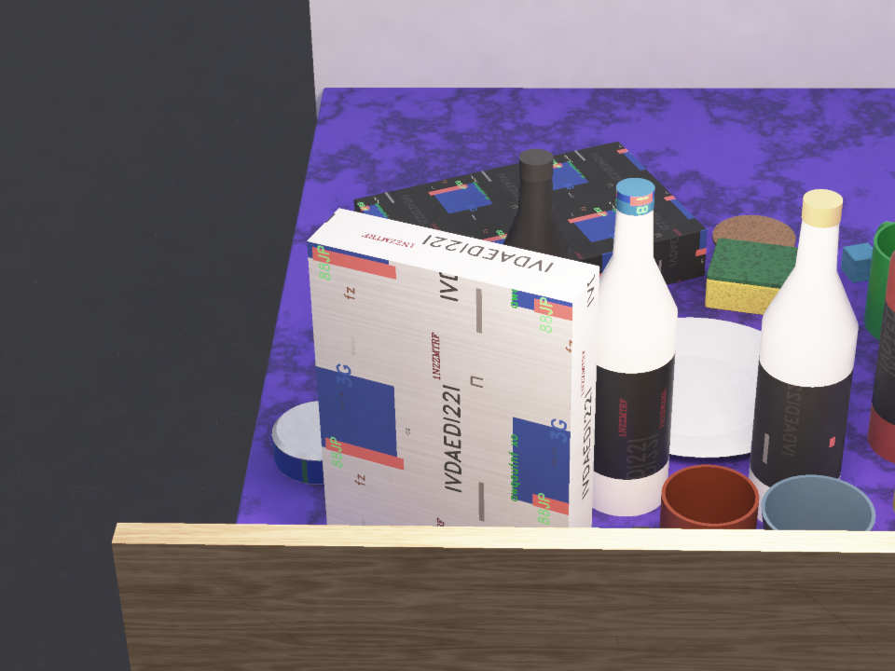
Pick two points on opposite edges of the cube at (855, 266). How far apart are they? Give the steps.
Real size: about 3.9 cm
Edges: (853, 282), (858, 245)
Size in pixels = sqrt((858 - 853)^2 + (282 - 245)^2) = 37 px
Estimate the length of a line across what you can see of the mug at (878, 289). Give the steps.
Real size: about 11.0 cm
Edges: (872, 336), (887, 222)
Size in pixels = sqrt((887 - 872)^2 + (336 - 222)^2) = 115 px
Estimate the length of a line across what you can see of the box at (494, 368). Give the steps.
Real size: about 22.1 cm
Edges: (316, 366), (596, 370)
Size in pixels = sqrt((596 - 316)^2 + (370 - 366)^2) = 280 px
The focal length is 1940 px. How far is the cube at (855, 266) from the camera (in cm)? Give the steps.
Distance from the camera = focal length * real size / size in pixels = 1940 * 3.9 / 37 = 204.5 cm
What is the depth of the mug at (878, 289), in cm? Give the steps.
Distance from the camera = focal length * real size / size in pixels = 1940 * 11.0 / 115 = 185.6 cm
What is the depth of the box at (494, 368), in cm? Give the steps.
Distance from the camera = focal length * real size / size in pixels = 1940 * 22.1 / 280 = 153.1 cm
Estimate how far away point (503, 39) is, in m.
2.27
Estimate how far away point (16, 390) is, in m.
2.97
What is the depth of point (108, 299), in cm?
317.3
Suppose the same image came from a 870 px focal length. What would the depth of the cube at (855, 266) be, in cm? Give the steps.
Distance from the camera = focal length * real size / size in pixels = 870 * 3.9 / 37 = 91.7 cm
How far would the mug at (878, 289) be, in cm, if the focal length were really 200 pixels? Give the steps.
Distance from the camera = focal length * real size / size in pixels = 200 * 11.0 / 115 = 19.1 cm
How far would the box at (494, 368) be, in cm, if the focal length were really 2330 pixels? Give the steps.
Distance from the camera = focal length * real size / size in pixels = 2330 * 22.1 / 280 = 183.9 cm
